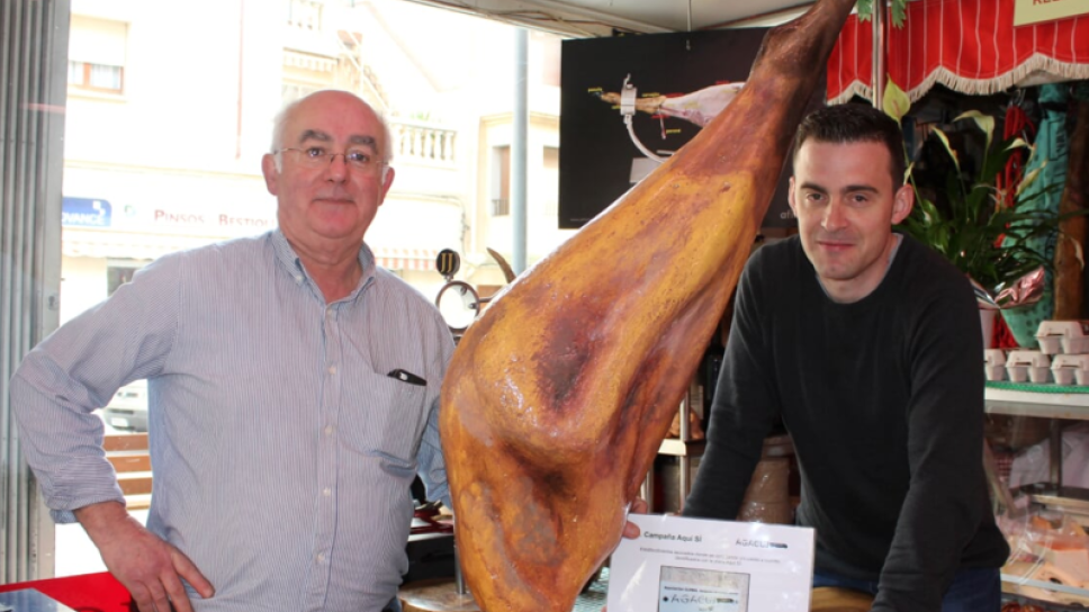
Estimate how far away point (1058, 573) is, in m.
2.930
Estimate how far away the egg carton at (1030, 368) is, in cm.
320.1
